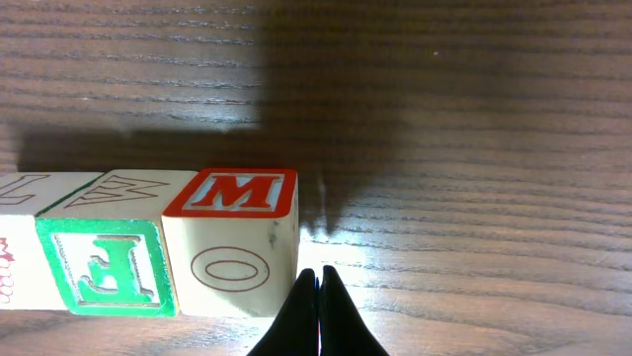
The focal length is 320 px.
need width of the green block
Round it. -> 0.03 m
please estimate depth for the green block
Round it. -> 0.08 m
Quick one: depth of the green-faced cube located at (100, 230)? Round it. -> 0.07 m
